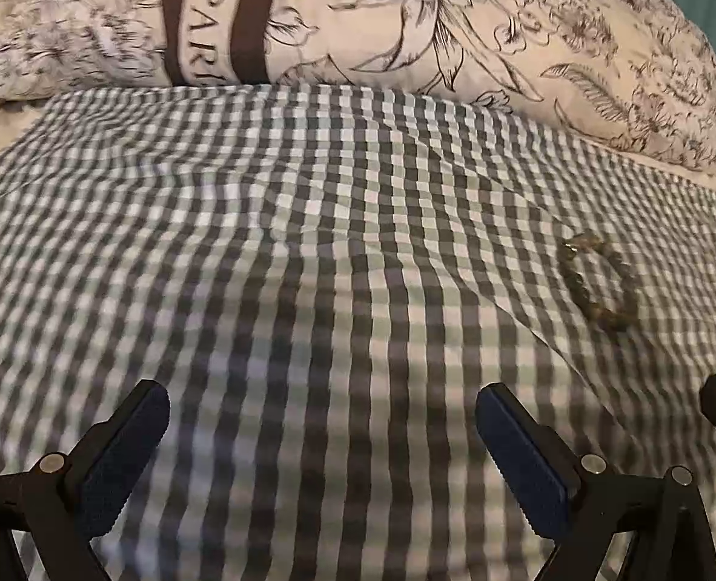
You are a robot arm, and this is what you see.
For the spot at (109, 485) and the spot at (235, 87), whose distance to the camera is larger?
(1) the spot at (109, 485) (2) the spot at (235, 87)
(2) the spot at (235, 87)
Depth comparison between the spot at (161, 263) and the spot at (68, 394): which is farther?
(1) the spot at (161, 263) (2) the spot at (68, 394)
(1) the spot at (161, 263)
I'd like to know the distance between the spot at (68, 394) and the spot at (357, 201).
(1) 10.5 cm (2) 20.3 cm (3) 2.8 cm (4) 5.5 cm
(2) 20.3 cm
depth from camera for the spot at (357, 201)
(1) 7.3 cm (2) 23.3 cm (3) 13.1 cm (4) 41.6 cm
(2) 23.3 cm
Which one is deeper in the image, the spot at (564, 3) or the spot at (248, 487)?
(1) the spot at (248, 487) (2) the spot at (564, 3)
(2) the spot at (564, 3)
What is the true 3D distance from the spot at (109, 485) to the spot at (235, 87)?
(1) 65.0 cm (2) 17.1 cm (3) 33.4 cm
(3) 33.4 cm
